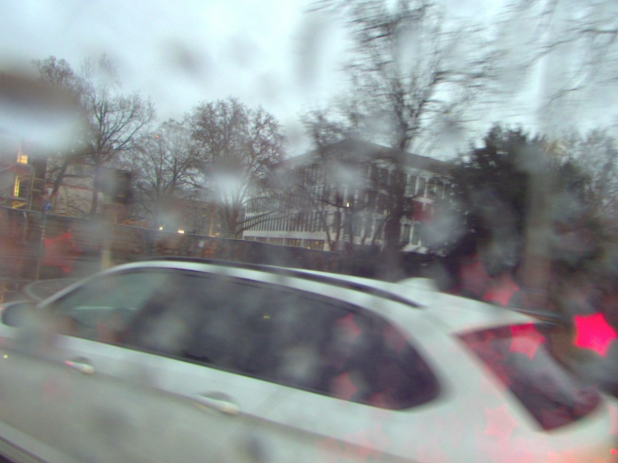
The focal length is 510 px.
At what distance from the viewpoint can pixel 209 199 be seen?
1552 inches

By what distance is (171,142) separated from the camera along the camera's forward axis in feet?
238

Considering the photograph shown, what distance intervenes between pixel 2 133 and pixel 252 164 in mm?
28284

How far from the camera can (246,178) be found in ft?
227

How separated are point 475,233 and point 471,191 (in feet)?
7.70

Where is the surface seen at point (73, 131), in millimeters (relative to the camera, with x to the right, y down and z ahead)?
(-13875, -5610, 32381)

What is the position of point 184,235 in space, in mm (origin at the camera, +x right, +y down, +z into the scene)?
(-8672, 330, 36813)

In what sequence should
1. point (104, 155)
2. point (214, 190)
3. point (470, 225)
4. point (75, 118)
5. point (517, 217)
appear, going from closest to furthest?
1. point (517, 217)
2. point (470, 225)
3. point (75, 118)
4. point (104, 155)
5. point (214, 190)

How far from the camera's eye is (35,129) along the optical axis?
67.4 m

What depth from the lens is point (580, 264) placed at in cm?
2346

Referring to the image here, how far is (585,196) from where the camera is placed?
32.9 m

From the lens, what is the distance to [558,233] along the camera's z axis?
24643 mm

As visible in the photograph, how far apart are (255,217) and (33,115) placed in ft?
100

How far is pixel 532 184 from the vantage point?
73.4ft

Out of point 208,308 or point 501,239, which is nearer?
point 208,308

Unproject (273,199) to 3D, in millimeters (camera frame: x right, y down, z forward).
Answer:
(-4137, -3598, 63202)

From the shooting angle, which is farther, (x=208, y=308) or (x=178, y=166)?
(x=178, y=166)

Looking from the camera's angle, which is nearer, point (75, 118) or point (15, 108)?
point (75, 118)

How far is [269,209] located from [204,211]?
1038 inches

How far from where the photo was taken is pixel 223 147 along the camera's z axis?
64.5m

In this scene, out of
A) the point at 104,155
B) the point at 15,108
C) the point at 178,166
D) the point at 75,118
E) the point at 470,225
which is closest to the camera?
the point at 470,225

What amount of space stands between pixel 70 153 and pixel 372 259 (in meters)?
20.6

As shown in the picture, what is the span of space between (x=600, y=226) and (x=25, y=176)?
51.4 meters
